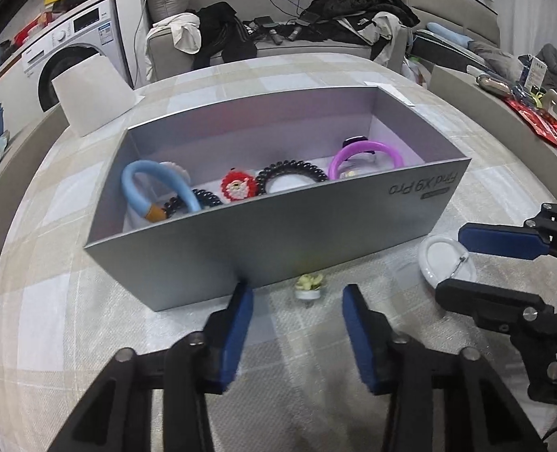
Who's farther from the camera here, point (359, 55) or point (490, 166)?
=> Point (359, 55)
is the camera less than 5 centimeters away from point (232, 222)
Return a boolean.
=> False
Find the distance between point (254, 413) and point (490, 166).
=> About 31 centimeters
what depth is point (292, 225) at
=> About 10 centimeters
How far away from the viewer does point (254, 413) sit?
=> About 9 centimeters
